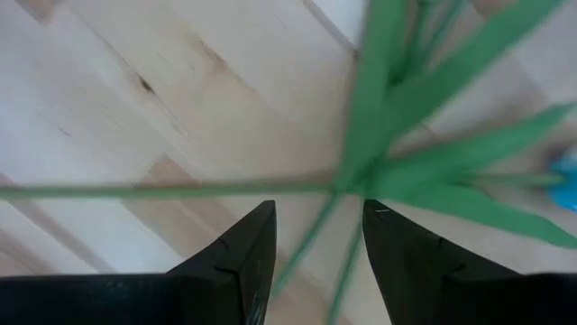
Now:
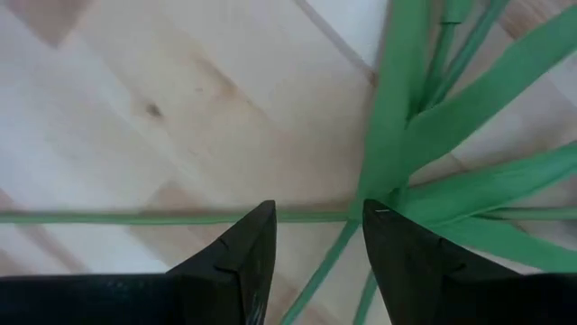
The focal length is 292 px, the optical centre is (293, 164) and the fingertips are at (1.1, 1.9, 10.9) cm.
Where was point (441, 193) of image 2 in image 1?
[414, 160]
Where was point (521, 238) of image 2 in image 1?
[489, 205]
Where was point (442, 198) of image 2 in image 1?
[415, 164]
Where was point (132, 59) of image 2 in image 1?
[125, 37]
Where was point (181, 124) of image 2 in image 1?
[174, 100]
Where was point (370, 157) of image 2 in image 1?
[352, 131]
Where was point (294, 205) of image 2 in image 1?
[281, 177]
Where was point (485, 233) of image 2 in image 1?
[455, 200]
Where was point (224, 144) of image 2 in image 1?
[215, 120]
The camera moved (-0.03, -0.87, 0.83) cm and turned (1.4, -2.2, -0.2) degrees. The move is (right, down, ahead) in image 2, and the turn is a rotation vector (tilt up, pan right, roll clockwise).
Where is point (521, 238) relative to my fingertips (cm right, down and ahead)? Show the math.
Same point in image 1: (489, 205)
Lens distortion: small
Without the rotation = (489, 205) rotated by (-1.4, 2.2, 0.2) degrees = (506, 214)
Parallax in y = 214 − 238 = -24 px
Pixels from centre = 214 − 164 = 50 px
Depth = (focal length × move down − pixels from centre × move ahead) / parallax = (292 × (-0.87) − 50 × 0.83) / (-24) = (-254.04 − 41.5) / (-24) = -295.54 / (-24) = 12.3 cm
Right of the camera = (x − centre x) × depth / focal length = (521 − 293) × 12.3 / 292 = 9.6 cm
Down from the camera = (y − centre y) × depth / focal length = (238 − 164) × 12.3 / 292 = 3.1 cm
Offset = (right, down, depth) − fingertips = (9.6, 3.1, 12.3) − (1.1, 1.9, 10.9) = (8.5, 1.2, 1.4) cm
Would the fingertips close on that exact spot? no
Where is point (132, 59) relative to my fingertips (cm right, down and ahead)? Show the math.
Same point in image 1: (125, 37)
Lens distortion: small
Without the rotation = (125, 37) rotated by (-1.4, 2.2, 0.2) degrees = (142, 47)
Parallax in y = 47 − 59 = -12 px
Pixels from centre = 47 − 164 = -117 px
Depth = (focal length × move down − pixels from centre × move ahead) / parallax = (292 × (-0.87) − (-117) × 0.83) / (-12) = (-254.04 − (-97.11)) / (-12) = -156.93 / (-12) = 13.1 cm
Right of the camera = (x − centre x) × depth / focal length = (132 − 293) × 13.1 / 292 = -7.2 cm
Down from the camera = (y − centre y) × depth / focal length = (59 − 164) × 13.1 / 292 = -4.7 cm
Offset = (right, down, depth) − fingertips = (-7.2, -4.7, 13.1) − (1.1, 1.9, 10.9) = (-8.3, -6.6, 2.2) cm
Would the fingertips close on that exact spot? no
